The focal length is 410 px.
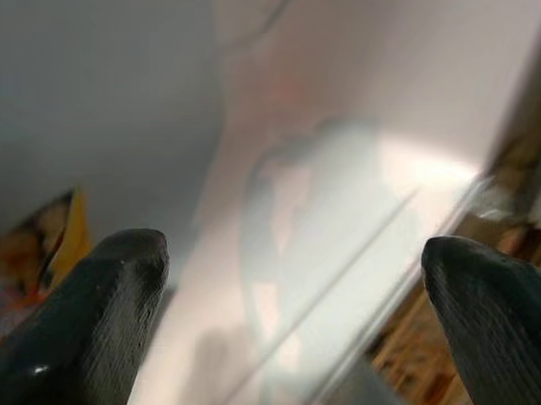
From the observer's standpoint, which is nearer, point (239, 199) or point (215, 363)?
point (215, 363)

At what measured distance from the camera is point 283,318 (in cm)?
21.9

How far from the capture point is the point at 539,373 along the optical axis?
6.2cm

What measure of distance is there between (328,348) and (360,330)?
2.0 cm

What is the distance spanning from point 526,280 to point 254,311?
6.59 inches

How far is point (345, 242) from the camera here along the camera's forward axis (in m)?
0.253

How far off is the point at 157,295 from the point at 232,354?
0.127 m

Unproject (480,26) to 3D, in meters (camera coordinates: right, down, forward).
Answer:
(0.113, -0.095, 0.223)

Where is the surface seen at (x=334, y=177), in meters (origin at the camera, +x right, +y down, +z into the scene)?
(0.045, -0.017, 0.293)

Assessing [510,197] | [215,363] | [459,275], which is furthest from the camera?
[510,197]

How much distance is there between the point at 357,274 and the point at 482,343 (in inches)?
6.36

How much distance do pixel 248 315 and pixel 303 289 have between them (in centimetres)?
3.4

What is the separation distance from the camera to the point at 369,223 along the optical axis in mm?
262

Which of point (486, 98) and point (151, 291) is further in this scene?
point (486, 98)

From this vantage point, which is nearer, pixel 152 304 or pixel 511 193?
pixel 152 304

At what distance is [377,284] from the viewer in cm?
23.1

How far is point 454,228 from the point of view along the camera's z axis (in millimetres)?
258

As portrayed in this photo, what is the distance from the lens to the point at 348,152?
1.012ft

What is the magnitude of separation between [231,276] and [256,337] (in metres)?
0.042

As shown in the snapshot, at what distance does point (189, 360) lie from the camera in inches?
8.05

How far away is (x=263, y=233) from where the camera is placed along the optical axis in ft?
0.859

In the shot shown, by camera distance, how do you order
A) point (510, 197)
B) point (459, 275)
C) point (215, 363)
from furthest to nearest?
point (510, 197) > point (215, 363) > point (459, 275)

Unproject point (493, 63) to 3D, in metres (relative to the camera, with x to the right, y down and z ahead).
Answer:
(0.124, -0.077, 0.230)
